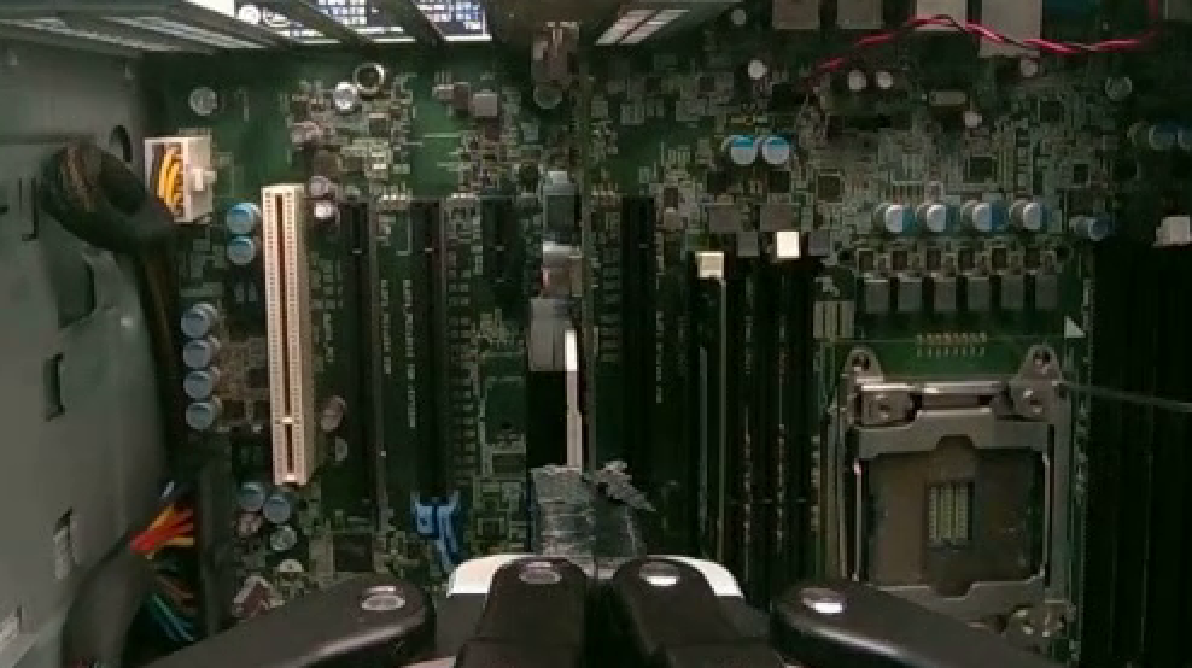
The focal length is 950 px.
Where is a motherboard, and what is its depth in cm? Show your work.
Position in the image: (758, 266)
Endpoints: (180, 273), (1093, 316)
Size in pixels = sqrt((1093 - 180)^2 + (316 - 273)^2) = 914 px
True size: about 27.5 cm
Depth = focal length * true size / size in pixels = 950 * 27.5 / 914 = 28.6 cm
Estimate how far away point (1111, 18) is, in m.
0.278
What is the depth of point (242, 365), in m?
0.282
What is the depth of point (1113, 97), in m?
0.281
